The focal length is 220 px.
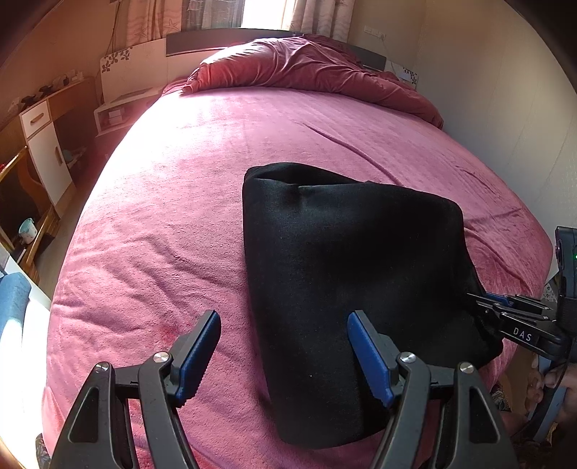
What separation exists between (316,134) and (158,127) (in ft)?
1.377

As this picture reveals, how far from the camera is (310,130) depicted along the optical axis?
0.480 meters

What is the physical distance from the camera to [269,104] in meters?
0.616

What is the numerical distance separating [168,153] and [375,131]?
23.03 inches

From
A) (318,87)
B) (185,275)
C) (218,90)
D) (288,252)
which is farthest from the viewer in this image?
(318,87)

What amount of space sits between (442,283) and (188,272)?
25.1 centimetres

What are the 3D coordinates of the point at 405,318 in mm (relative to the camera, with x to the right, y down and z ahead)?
(95, 51, 146)

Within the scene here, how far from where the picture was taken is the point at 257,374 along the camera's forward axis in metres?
0.162

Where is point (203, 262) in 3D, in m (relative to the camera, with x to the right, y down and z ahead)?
(-0.081, 0.011, 0.217)

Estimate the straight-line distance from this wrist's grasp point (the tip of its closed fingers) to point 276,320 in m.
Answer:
0.012

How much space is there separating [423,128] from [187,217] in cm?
115.7

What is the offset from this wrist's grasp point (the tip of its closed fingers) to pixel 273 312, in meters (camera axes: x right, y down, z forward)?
(-0.006, 0.005, 0.010)

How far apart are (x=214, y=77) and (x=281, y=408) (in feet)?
3.706

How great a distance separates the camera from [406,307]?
150mm

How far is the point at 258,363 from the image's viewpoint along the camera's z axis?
0.548ft

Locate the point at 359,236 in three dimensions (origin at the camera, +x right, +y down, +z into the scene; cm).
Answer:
(6.1, -1.2, 17.0)

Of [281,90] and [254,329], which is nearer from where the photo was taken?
[254,329]

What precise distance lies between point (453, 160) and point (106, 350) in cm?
102.7

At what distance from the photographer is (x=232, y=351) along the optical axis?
0.559 ft

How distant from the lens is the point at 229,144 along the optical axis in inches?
15.40

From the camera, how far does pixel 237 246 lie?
0.772 feet

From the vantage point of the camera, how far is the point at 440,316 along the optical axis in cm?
15.4

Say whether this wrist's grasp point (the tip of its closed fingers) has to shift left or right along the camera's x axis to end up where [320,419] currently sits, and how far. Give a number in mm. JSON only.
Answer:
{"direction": "right", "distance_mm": 23}

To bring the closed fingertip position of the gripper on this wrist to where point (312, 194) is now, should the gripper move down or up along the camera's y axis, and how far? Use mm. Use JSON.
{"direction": "up", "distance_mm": 86}

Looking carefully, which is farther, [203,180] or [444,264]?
[203,180]

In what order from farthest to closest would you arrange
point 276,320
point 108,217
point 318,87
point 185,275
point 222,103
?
point 318,87
point 222,103
point 108,217
point 185,275
point 276,320

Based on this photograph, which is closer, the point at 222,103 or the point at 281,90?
the point at 222,103
